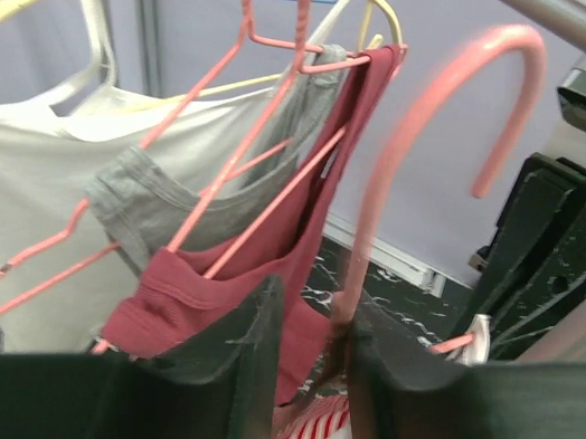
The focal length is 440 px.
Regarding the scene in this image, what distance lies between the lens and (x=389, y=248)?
2.683 feet

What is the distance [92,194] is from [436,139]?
55.6 cm

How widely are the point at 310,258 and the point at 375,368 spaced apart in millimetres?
385

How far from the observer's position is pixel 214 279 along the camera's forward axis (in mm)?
293

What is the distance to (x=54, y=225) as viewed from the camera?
38.3 centimetres

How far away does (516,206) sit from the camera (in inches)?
8.74

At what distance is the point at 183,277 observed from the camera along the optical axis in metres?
0.231

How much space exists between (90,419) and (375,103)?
36.6 cm

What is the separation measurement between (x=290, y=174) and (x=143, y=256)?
12.9 cm

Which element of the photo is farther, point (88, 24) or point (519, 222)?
point (88, 24)

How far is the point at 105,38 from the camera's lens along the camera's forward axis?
0.293 m

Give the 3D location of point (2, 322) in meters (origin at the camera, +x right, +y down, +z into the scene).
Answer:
(-0.274, 0.097, 0.421)

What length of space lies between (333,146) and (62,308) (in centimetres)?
33.9

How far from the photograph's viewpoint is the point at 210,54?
78.6 cm

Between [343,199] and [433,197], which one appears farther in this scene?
[343,199]

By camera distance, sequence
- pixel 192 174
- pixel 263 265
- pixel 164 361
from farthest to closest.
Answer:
1. pixel 192 174
2. pixel 263 265
3. pixel 164 361

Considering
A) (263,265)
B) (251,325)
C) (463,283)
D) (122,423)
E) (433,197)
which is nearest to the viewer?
(122,423)

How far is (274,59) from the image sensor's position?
2.393 feet

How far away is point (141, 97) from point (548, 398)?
381 mm

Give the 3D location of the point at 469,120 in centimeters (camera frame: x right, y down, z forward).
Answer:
(25.7, -14.5, 62.5)

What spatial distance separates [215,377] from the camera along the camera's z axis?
0.204 feet

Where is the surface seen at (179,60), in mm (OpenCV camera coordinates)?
(-211, -296, 830)
